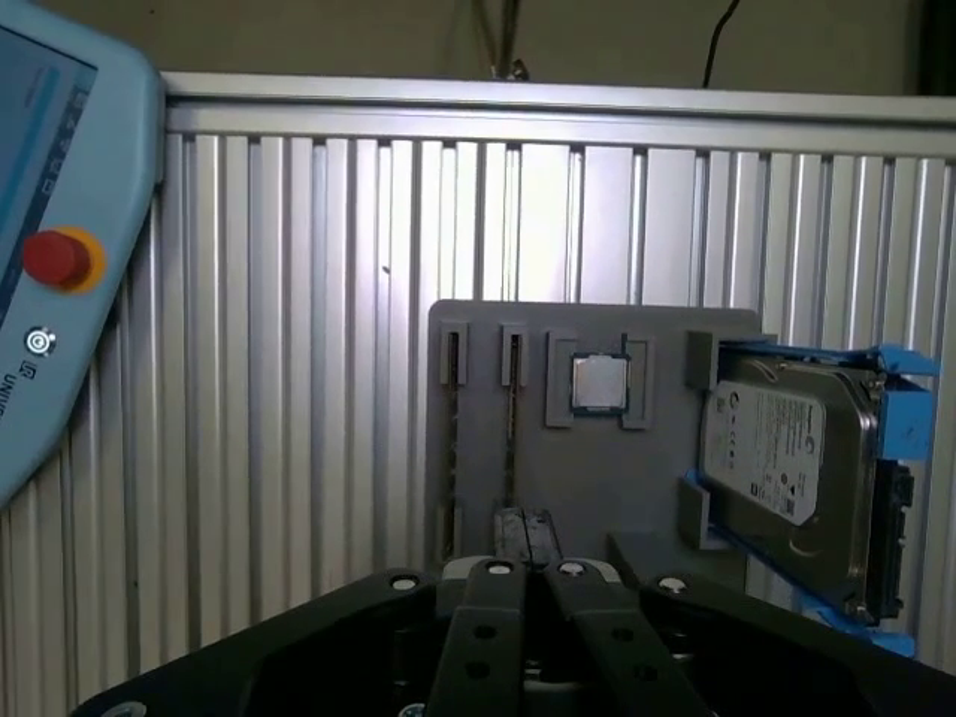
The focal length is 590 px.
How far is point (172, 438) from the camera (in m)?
0.37
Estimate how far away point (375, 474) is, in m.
0.38
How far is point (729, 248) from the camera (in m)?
0.37
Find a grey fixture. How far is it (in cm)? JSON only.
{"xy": [635, 471], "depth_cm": 37.0}
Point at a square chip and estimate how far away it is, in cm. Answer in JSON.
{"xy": [598, 383], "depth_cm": 35.4}
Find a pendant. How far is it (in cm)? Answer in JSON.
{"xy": [75, 150], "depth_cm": 32.5}
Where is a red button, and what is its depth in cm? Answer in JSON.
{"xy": [56, 259], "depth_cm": 31.2}
